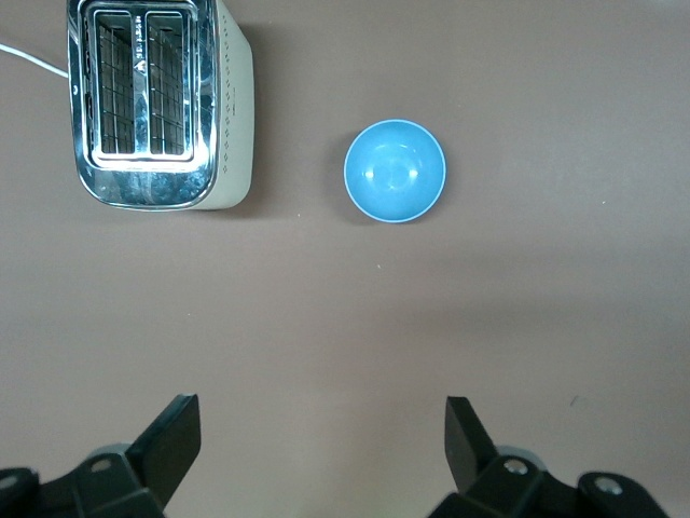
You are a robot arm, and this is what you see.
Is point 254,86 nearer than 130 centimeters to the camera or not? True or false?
True.
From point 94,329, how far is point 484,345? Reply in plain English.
Roughly 60.1 centimeters.
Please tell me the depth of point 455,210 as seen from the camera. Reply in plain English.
Roughly 61.1 centimeters from the viewpoint.
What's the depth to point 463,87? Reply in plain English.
That's 58.7 centimeters.
